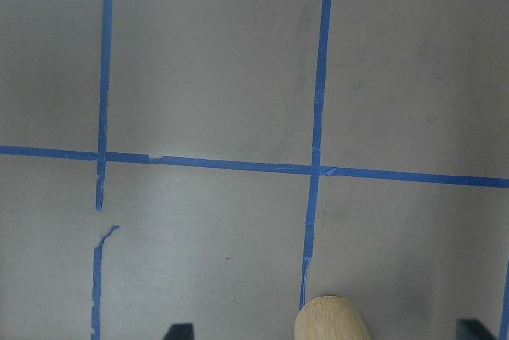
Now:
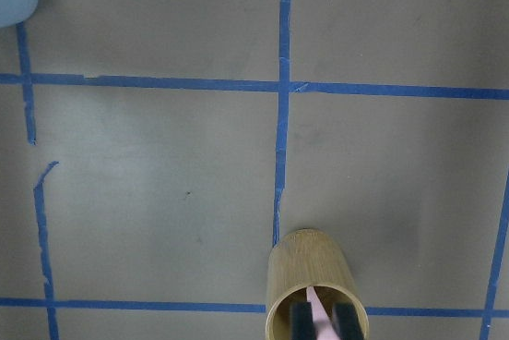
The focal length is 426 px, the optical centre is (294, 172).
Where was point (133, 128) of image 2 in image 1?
[185, 200]
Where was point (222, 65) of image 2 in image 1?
[265, 151]
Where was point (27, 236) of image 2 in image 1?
[83, 291]
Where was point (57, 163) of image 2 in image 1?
[118, 227]
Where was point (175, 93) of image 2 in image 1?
[224, 173]
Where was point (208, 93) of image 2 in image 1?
[251, 174]
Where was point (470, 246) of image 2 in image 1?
[478, 317]
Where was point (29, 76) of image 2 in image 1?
[104, 154]
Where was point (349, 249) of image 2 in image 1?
[368, 316]
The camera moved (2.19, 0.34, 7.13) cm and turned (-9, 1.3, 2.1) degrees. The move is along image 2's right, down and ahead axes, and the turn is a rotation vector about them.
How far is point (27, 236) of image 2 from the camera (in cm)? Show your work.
Match in image 1: (83, 291)
Lens distortion: small
Without the rotation = (83, 291) rotated by (9, -1.3, -2.1) degrees = (81, 230)
Parallax in x = 81 - 27 = 54 px
Pixels from centre = 81 - 294 = -213 px
Depth = (focal length × move right - pixels from centre × move ahead) / parallax = (426 × 2.19 - (-213) × 7.13) / 54 = (932.94 - (-1518.69)) / 54 = 2451.63 / 54 = 45.4 cm
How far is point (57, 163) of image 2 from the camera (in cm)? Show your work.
Match in image 1: (118, 227)
Lens distortion: small
Without the rotation = (118, 227) rotated by (9, -1.3, -2.1) degrees = (109, 167)
Parallax in x = 109 - 57 = 52 px
Pixels from centre = 109 - 294 = -185 px
Depth = (focal length × move right - pixels from centre × move ahead) / parallax = (426 × 2.19 - (-185) × 7.13) / 52 = (932.94 - (-1319.05)) / 52 = 2251.99 / 52 = 43.3 cm
